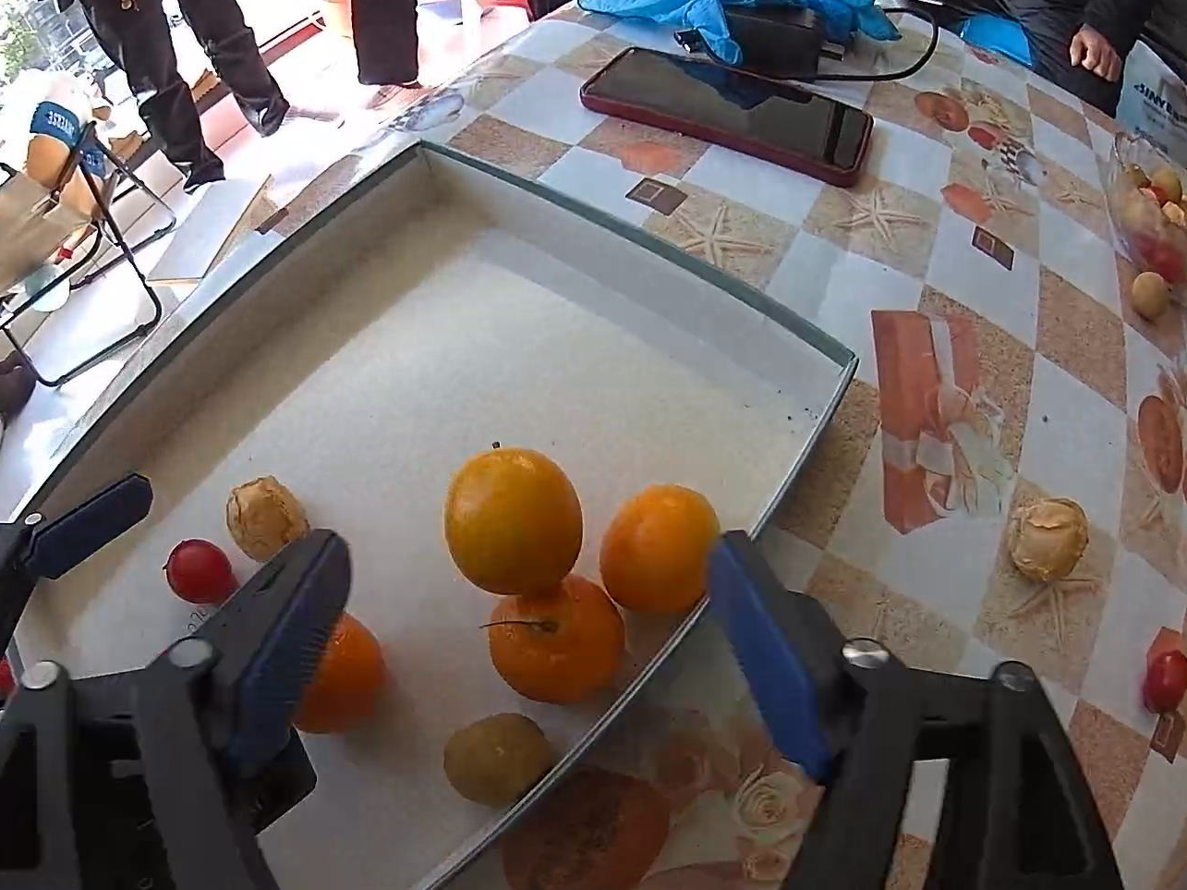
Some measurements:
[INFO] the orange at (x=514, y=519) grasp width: 32 mm
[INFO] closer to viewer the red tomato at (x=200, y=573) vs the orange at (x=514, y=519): the orange
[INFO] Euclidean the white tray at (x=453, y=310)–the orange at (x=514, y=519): 124 mm
